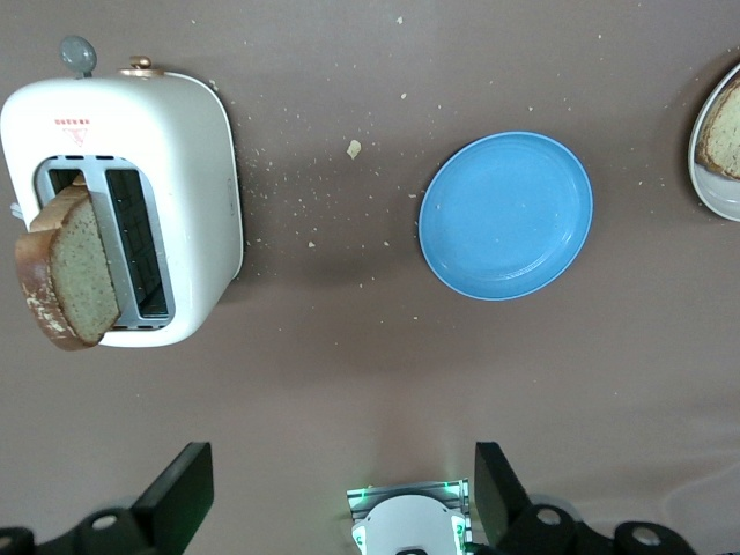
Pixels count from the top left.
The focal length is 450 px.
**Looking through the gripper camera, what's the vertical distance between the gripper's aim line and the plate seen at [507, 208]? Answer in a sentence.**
That's 0.116 metres up, gripper frame.

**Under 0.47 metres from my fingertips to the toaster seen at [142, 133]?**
yep

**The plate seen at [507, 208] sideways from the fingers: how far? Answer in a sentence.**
My estimate is 0.163 metres right.

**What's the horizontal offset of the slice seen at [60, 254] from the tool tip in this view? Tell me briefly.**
Around 0.203 metres left.

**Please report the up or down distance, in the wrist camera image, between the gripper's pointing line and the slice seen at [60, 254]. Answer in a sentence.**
Offset is 0.068 metres up.

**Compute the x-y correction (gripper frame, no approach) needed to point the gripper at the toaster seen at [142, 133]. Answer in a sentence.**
Move the gripper 0.158 metres left and 0.156 metres up.

